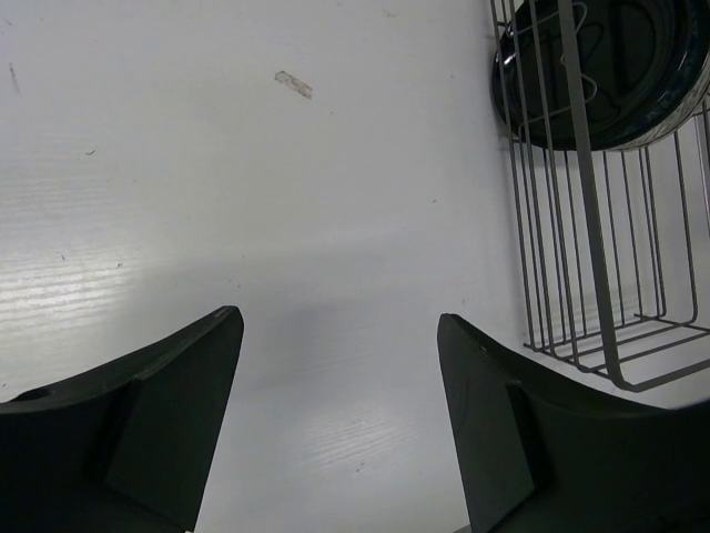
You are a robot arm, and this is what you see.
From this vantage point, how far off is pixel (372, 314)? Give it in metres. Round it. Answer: 0.35 metres.
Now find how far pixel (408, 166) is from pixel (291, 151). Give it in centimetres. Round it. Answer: 10 centimetres.
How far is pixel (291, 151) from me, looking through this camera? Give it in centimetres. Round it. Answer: 33 centimetres.
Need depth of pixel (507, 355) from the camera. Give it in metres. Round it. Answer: 0.10 metres.
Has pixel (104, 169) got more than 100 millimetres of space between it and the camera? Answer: Yep.
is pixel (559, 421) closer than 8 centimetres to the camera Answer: Yep.
